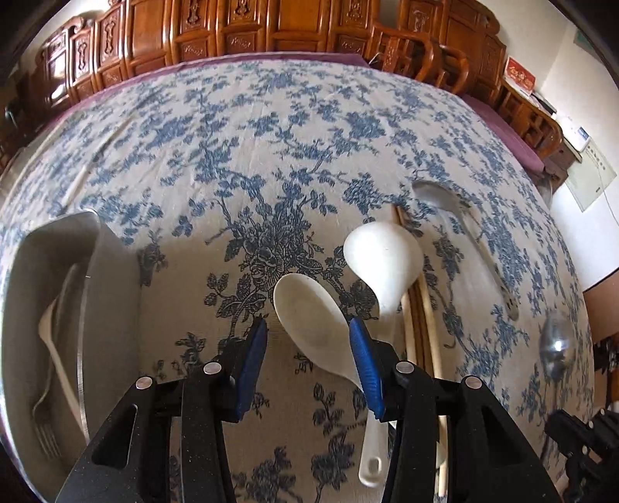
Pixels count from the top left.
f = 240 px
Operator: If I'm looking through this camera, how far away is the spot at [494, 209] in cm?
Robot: About 20.6cm
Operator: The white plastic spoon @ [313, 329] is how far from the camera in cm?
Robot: About 12.7cm
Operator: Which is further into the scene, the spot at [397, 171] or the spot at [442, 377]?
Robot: The spot at [397, 171]
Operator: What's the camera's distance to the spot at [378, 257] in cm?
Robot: About 13.6cm
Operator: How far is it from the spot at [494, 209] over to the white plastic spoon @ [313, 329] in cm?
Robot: About 24.4cm
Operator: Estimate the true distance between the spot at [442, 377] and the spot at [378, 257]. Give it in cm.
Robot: About 8.7cm
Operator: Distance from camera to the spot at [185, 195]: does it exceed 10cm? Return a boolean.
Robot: True
